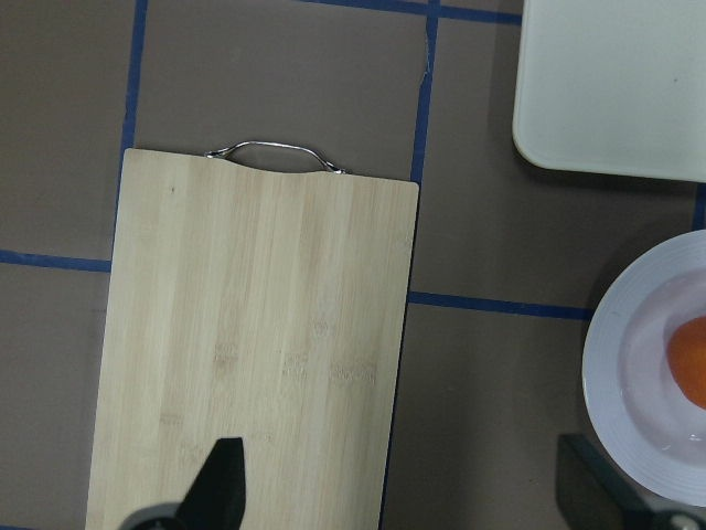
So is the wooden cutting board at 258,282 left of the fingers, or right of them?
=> left
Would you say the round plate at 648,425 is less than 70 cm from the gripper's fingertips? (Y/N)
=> Y.
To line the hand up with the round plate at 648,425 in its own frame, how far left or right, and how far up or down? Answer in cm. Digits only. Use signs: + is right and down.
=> (22.5, 9.8)
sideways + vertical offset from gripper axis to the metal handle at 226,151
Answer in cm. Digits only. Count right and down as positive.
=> (-11.9, -12.4)
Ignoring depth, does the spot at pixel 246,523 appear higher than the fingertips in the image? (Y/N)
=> N.
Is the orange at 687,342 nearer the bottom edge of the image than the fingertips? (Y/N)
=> N.
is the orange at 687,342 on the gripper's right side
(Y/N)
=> Y.
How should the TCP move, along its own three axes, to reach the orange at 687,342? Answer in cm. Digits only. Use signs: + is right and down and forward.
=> (24.7, 2.7, 23.5)
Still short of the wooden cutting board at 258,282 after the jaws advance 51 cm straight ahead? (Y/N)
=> N.
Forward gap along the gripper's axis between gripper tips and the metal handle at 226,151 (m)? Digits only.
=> 0.272
